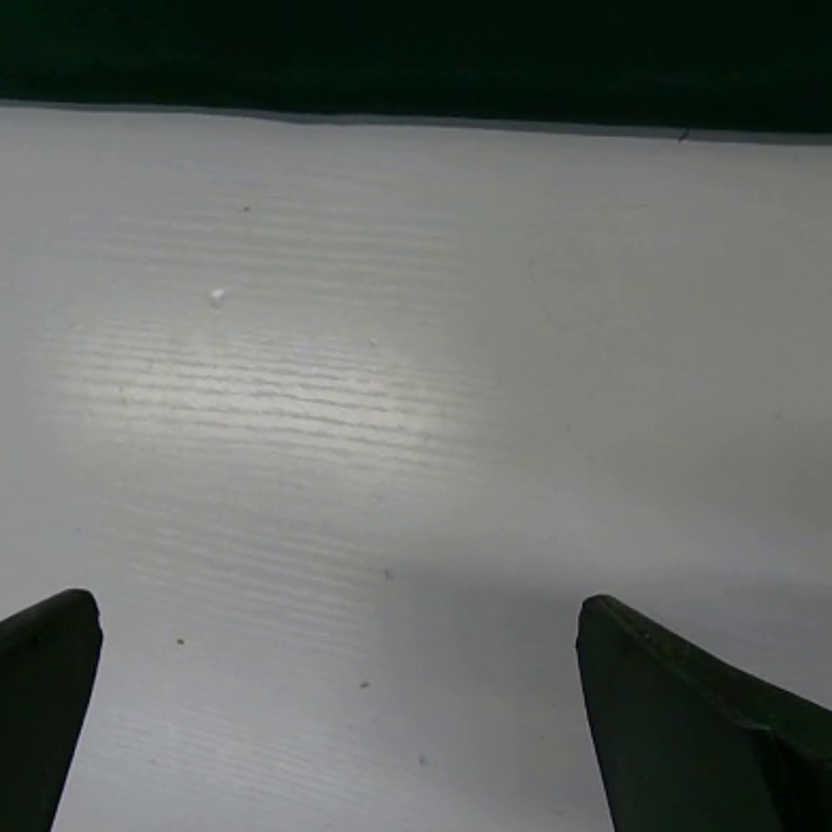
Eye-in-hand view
Prompt: how far till the fingertips are even with the dark green cloth at pixel (786, 65)
Round it.
Response: about 0.16 m

Prompt: side-to-side offset of the dark green cloth at pixel (786, 65) from fingertips
Round it.
Response: 0.12 m right

